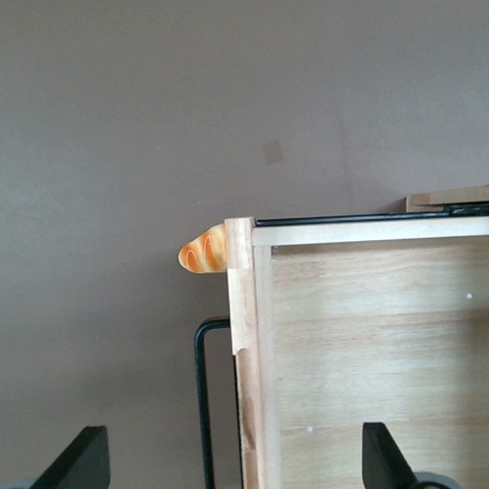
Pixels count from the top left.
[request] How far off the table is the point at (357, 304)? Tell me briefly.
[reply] Relative to the table, the height of the point at (357, 304) is 8.2 inches.
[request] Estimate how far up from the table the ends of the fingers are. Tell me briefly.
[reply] To bring its tips level with the table, the hand must descend 17.2 inches.
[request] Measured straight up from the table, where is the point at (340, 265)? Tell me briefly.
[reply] Relative to the table, the height of the point at (340, 265) is 8.2 inches.
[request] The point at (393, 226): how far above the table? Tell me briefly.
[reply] The point at (393, 226) is 10.7 inches above the table.
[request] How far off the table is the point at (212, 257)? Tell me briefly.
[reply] Measured up from the table, the point at (212, 257) is at 1.4 inches.
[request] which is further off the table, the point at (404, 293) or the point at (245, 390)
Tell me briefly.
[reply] The one that's higher is the point at (245, 390).
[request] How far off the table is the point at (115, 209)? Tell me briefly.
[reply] The point at (115, 209) is 0.0 inches above the table.
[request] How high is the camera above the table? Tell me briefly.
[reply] The lens's height over the table is 23.3 inches.
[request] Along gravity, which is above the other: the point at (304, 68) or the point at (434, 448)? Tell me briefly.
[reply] The one that's higher is the point at (434, 448).
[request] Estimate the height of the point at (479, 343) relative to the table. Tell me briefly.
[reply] Relative to the table, the height of the point at (479, 343) is 8.2 inches.
